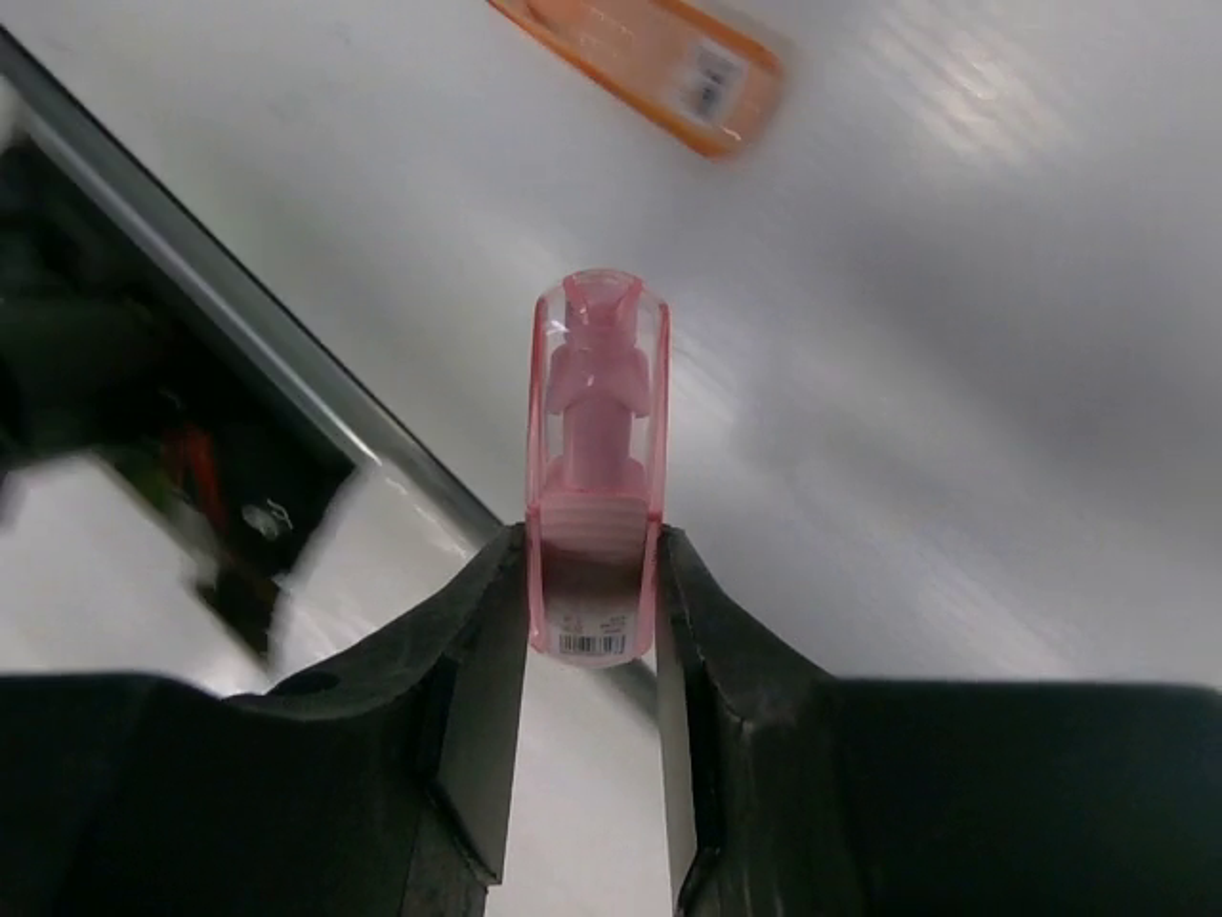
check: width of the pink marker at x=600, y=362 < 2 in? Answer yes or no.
yes

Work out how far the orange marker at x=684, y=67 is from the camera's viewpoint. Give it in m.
0.171 m

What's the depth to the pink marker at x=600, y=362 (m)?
0.118 m

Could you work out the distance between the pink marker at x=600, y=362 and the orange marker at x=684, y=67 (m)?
0.092 m

